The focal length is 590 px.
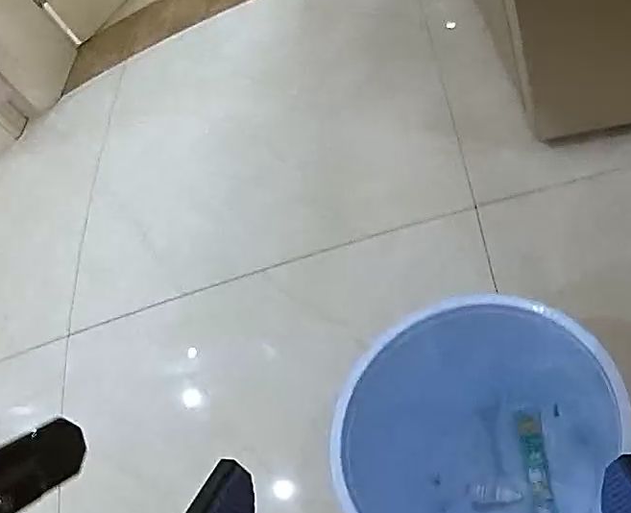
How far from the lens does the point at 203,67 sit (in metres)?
1.303

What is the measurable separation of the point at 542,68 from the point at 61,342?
95.6cm

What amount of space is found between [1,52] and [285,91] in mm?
912

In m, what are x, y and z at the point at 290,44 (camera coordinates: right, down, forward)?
(-0.065, -0.448, 1.208)

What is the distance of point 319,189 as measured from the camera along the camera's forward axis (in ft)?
3.183

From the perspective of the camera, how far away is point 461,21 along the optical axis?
1.040 metres

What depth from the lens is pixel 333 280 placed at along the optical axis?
2.863 feet

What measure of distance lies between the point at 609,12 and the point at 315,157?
54.5 centimetres

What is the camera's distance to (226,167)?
109.3 cm

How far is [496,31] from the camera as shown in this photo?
0.843 metres

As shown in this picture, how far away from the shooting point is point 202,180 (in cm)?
110.6

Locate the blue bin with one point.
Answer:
(481,442)

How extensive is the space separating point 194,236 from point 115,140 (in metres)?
0.439

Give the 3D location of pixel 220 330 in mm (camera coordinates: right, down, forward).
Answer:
(-150, 113, 919)

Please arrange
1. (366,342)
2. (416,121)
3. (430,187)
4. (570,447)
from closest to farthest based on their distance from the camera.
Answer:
1. (570,447)
2. (366,342)
3. (430,187)
4. (416,121)

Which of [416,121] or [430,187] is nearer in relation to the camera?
[430,187]

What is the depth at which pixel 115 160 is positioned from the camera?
1.271 m

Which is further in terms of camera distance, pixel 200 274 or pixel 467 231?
pixel 200 274
